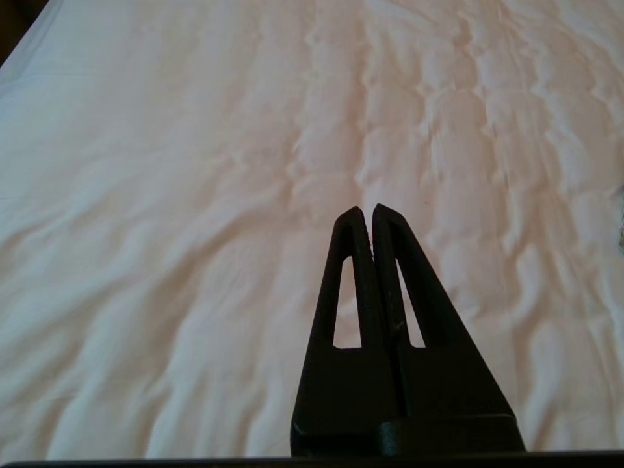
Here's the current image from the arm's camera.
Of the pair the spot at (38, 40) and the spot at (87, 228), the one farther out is the spot at (38, 40).
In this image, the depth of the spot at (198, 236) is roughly 357 millimetres.
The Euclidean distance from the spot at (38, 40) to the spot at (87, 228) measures 294 millimetres.
